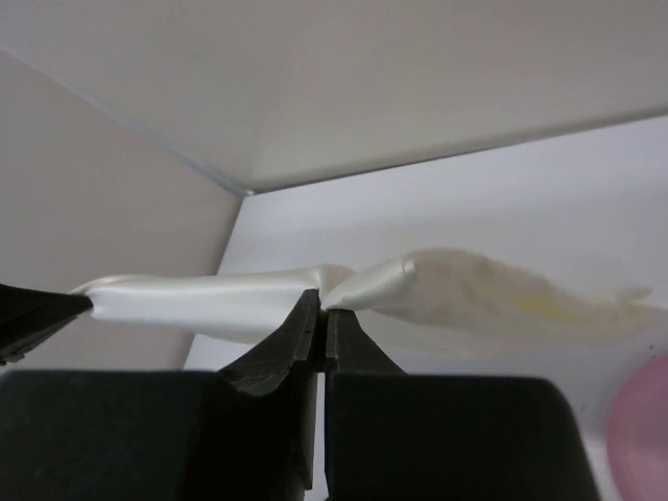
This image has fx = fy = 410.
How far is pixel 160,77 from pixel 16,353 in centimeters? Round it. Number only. 45
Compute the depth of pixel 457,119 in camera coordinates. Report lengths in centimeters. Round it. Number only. 59
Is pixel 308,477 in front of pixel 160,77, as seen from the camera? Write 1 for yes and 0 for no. 1
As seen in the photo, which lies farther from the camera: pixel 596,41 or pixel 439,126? pixel 439,126
